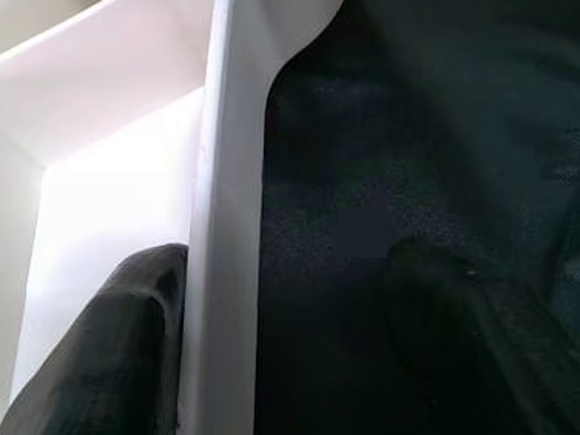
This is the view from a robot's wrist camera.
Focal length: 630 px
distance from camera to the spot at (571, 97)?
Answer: 121 mm
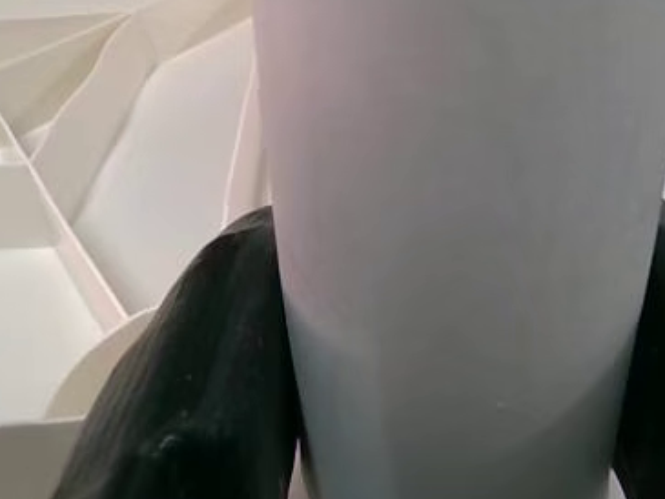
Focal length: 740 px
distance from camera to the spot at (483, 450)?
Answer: 67 mm
